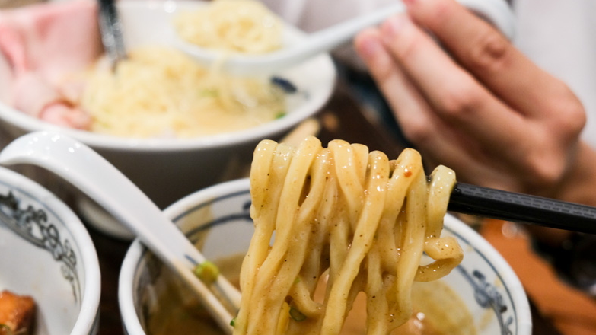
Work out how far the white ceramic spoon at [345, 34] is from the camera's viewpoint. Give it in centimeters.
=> Roughly 41.5 cm from the viewpoint.
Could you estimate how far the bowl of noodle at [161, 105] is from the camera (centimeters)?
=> 43.4 cm or so.
